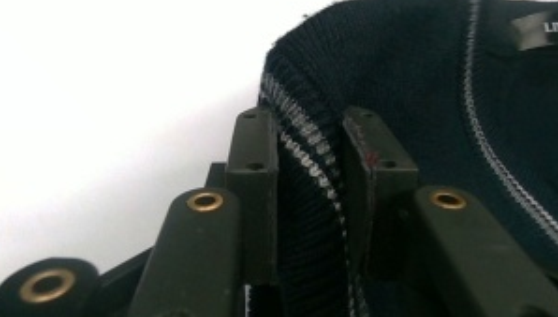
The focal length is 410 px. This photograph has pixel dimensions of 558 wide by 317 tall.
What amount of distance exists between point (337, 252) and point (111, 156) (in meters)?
0.104

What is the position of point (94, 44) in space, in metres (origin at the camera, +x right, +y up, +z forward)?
(-0.088, 0.054, 0.195)

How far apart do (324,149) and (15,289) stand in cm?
7.8

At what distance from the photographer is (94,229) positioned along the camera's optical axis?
0.147 meters

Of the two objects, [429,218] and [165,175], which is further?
[165,175]

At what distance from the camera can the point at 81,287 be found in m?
0.062

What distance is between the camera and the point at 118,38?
0.200 m

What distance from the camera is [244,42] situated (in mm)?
211

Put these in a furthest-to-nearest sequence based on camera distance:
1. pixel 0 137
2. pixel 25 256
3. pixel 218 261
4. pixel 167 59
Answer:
pixel 167 59 → pixel 0 137 → pixel 25 256 → pixel 218 261

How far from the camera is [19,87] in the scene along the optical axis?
6.92 inches

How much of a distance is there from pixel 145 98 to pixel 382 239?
0.130 meters

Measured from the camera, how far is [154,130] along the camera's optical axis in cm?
17.3

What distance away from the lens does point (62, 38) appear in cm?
19.4

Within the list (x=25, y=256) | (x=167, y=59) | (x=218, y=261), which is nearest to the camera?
(x=218, y=261)

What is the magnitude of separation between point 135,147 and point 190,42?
0.219ft

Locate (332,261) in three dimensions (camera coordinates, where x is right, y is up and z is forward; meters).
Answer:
(0.014, -0.027, 0.108)

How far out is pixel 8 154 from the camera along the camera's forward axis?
0.518ft

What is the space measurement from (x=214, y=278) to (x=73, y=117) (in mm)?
139

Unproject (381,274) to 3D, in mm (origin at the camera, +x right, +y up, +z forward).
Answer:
(23, -27, 93)

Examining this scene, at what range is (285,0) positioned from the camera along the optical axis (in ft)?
0.773

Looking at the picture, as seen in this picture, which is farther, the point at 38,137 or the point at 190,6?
the point at 190,6

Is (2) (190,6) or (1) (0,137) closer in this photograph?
(1) (0,137)

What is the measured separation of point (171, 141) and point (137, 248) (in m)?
0.048
